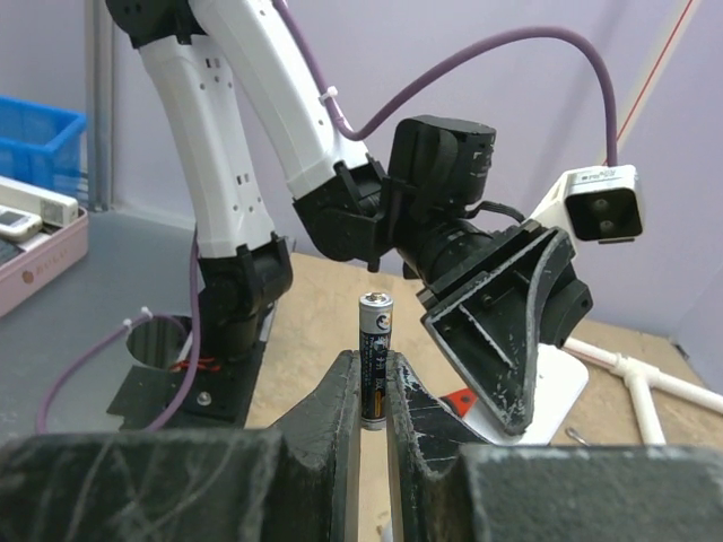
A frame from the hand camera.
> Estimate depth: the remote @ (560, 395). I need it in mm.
250
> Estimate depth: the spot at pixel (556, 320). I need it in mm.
299
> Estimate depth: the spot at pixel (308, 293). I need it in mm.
715
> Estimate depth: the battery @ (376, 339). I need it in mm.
139
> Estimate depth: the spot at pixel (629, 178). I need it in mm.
287
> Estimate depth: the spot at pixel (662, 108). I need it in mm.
708
